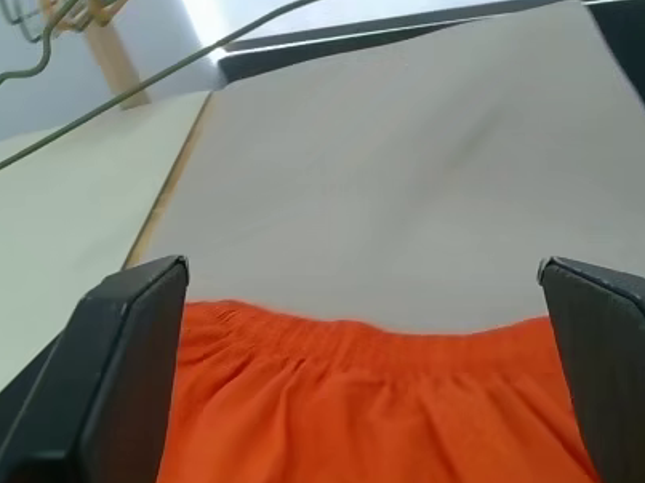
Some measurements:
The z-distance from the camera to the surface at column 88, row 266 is 49.5 cm.
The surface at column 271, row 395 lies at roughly 31.4 cm from the camera.
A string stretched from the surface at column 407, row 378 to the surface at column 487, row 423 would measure 4.8 cm.
